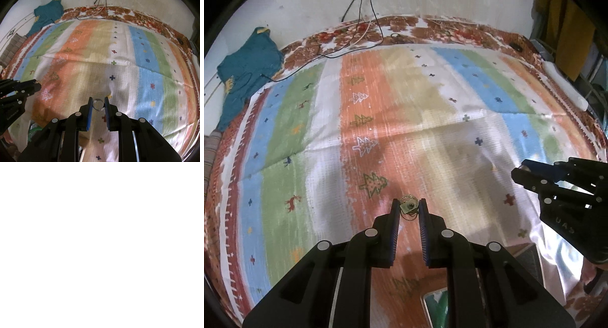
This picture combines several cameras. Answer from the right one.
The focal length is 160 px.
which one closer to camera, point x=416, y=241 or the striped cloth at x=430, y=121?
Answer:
point x=416, y=241
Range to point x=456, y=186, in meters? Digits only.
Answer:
0.219
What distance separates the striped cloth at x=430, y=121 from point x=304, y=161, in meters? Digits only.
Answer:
0.231
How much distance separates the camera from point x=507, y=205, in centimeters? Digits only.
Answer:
19.9
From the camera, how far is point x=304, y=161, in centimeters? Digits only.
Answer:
21.8
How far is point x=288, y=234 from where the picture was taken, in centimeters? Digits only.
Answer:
16.4
